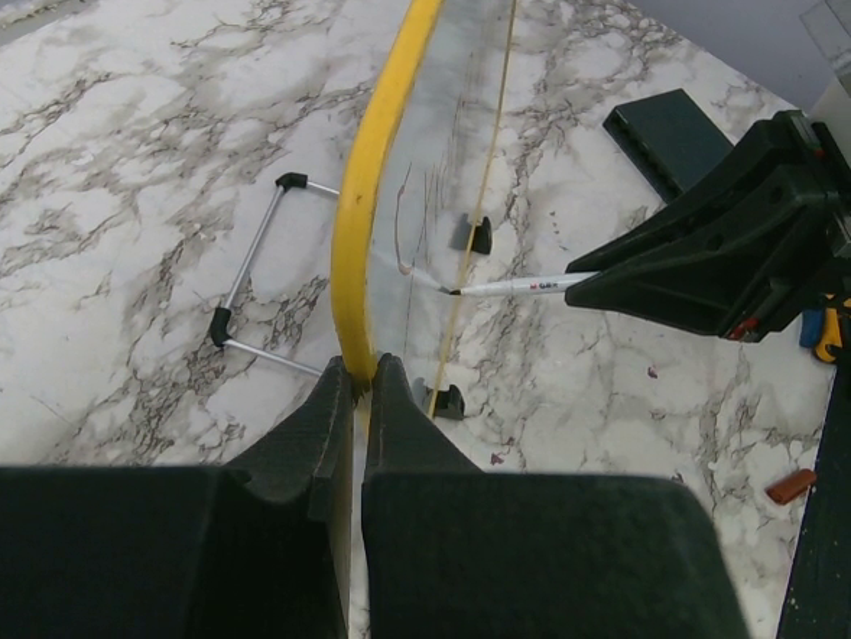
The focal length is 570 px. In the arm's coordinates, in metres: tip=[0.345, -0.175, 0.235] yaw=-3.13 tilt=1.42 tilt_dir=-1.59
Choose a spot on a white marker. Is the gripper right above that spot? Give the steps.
White marker: at (551, 284)
Spot straight below the gripper: (311, 519)
Offset right in the picture ≈ 0.117 m
Offset up in the picture ≈ 0.109 m
Picture right, in the arm's axes = (cos(yaw), sin(yaw)) = (cos(-3.13), sin(-3.13)) = (-1.000, -0.012)
Picture up, in the arm's axes = (-sin(yaw), cos(yaw)) = (0.012, -1.000)
Move = offset right · picture right + offset up · picture up = 0.117 · (-1.000, -0.012) + 0.109 · (0.012, -1.000) = (-0.116, -0.110) m
New position = tip + move = (0.345, -0.175) + (-0.116, -0.110) = (0.229, -0.285) m
Length of the move = √((-0.116)² + (-0.110)²) = 0.160 m
Lined up (within 0.02 m)? 0.160 ≥ 0.02, so no
